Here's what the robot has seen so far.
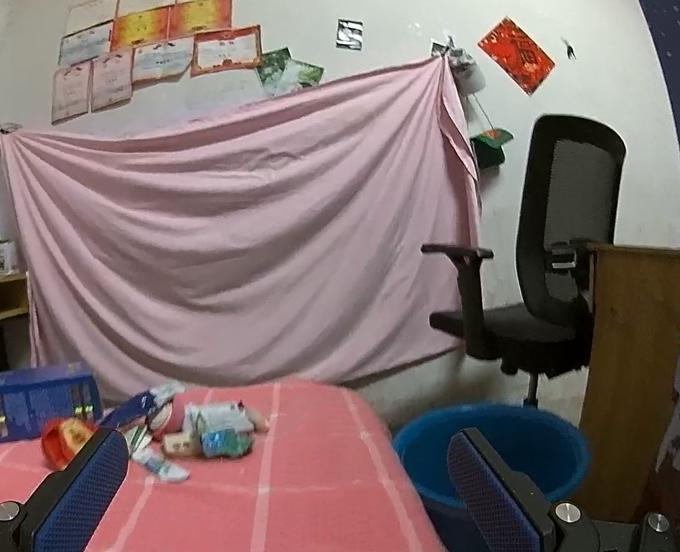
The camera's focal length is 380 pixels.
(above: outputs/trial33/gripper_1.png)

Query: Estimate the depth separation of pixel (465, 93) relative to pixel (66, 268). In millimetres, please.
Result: 198mm.
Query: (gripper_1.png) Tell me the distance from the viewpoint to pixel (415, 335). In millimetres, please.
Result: 1387mm.
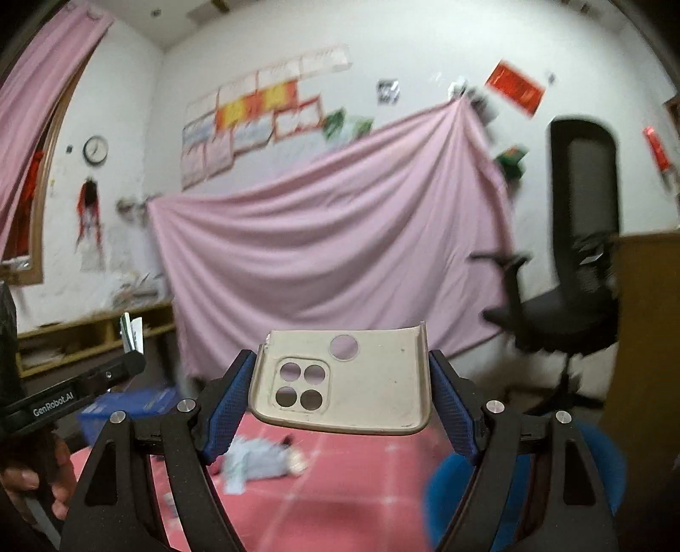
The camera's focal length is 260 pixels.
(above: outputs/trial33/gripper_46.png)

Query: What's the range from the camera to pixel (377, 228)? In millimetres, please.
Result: 1079mm.
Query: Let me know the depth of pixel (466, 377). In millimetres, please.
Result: 1100mm.
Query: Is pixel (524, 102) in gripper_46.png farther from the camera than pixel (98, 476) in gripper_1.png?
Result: Yes.
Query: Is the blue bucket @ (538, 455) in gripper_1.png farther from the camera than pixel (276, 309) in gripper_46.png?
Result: No.
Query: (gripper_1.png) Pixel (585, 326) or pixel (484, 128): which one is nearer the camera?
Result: Pixel (585, 326).
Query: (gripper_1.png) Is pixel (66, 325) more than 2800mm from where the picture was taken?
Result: No.
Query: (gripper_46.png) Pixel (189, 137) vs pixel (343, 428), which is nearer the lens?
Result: Pixel (343, 428).
